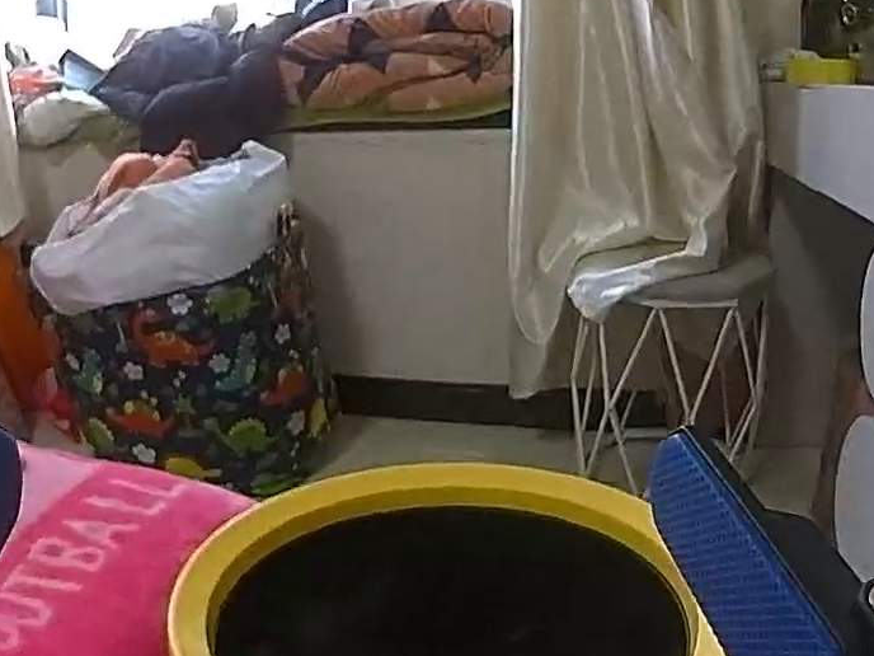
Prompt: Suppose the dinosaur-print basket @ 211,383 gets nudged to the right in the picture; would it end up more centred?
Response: yes

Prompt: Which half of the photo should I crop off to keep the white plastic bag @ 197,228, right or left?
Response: right

